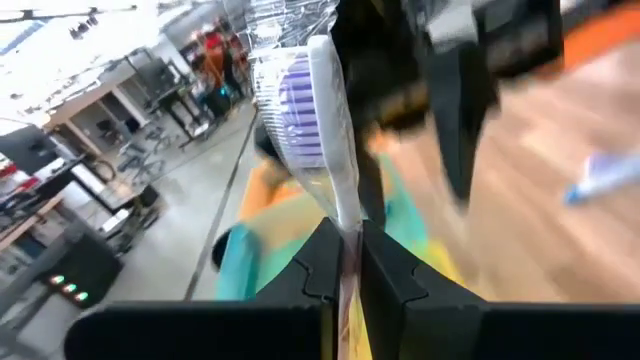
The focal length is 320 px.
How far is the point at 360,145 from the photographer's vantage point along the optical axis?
0.215 meters

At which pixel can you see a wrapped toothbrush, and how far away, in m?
(317, 130), 0.086 m

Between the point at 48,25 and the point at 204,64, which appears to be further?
the point at 204,64

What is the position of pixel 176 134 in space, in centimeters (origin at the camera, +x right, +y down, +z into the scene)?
(-228.6, -75.7, 506.0)

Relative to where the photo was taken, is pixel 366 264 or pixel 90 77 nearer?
pixel 366 264

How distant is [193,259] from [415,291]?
259.6cm

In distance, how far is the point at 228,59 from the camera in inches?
197.27

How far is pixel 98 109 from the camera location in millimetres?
4439

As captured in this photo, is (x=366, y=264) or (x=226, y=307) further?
(x=366, y=264)

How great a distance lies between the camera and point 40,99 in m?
3.987

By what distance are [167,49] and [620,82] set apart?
5.326 m

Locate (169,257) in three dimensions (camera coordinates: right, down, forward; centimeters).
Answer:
(-125.3, 61.3, 264.4)

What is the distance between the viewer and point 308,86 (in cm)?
8.4

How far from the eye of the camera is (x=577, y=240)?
28.5 cm

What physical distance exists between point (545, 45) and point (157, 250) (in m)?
3.212

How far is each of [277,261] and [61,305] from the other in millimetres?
3156

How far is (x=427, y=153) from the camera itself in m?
0.511

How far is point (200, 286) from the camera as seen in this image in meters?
2.077
